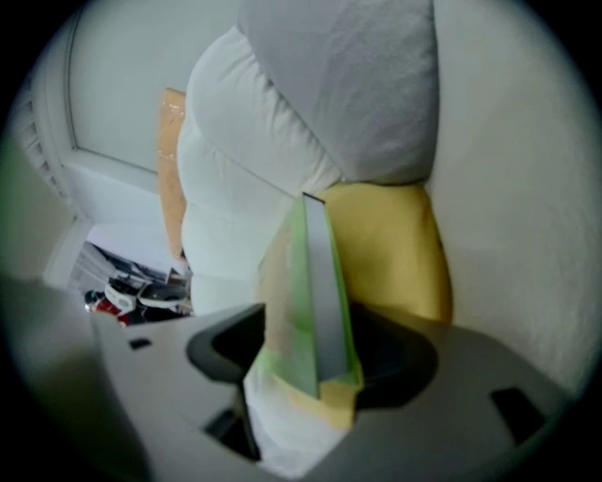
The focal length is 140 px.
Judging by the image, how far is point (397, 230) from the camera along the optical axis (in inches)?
4.16

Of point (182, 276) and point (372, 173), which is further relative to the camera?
point (182, 276)

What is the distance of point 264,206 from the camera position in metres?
0.29

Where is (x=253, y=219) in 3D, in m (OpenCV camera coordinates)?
(-0.118, -0.037, 0.314)

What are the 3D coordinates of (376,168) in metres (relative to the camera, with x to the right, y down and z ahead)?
(0.079, -0.073, 0.137)

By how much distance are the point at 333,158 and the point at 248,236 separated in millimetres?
265

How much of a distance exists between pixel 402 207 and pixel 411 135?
0.209ft

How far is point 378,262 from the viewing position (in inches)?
4.15

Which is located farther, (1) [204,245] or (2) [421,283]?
(1) [204,245]

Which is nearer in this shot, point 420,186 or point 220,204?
point 420,186

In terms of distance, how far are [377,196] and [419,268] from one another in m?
0.09

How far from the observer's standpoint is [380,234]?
11.4 centimetres

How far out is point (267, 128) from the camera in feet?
0.55

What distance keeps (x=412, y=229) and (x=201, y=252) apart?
461 mm

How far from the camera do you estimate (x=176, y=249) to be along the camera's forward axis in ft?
4.46

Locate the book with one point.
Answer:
[315,282]

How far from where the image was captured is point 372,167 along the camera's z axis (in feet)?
0.45

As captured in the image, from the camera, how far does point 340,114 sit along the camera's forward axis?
104mm
